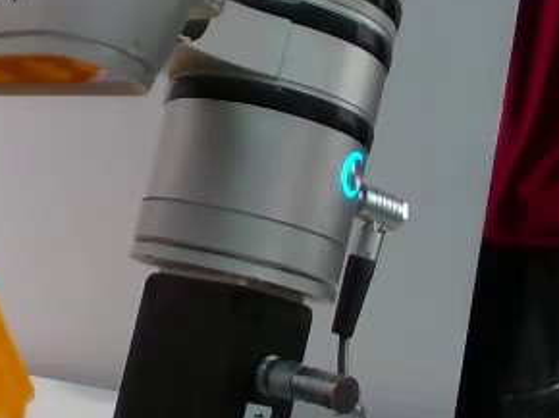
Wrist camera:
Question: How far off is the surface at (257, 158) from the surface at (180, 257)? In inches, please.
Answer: About 1.1 in.

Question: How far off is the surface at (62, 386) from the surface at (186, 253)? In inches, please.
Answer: About 21.9 in.

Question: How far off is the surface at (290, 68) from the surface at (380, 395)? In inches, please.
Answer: About 21.9 in.

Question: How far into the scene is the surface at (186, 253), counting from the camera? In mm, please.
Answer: About 263 mm.

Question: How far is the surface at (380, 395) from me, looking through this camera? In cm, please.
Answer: About 79.3 cm.

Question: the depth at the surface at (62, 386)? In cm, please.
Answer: About 79.3 cm.

